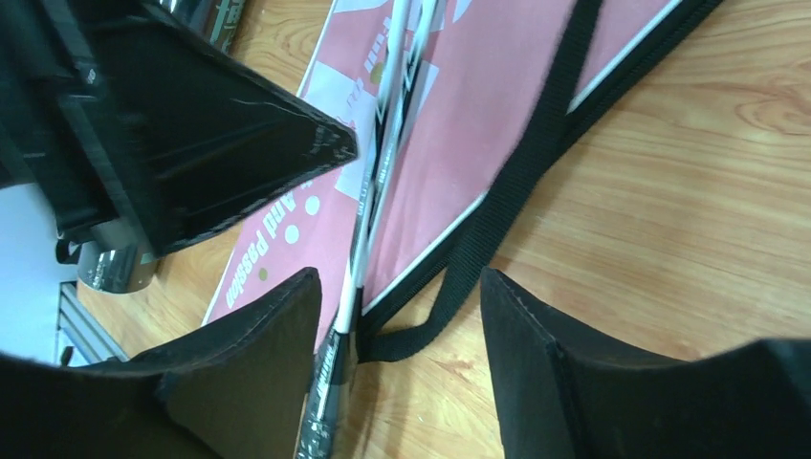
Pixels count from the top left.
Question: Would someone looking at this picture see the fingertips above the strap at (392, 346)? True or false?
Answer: true

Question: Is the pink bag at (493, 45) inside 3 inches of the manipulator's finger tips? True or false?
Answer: false

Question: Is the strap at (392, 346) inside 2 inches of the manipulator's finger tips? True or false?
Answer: false

